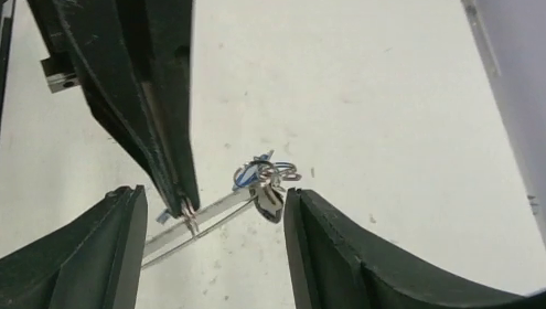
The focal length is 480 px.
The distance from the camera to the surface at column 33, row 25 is 20 in.
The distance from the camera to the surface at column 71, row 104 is 19 in.
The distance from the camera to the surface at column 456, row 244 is 25 in.
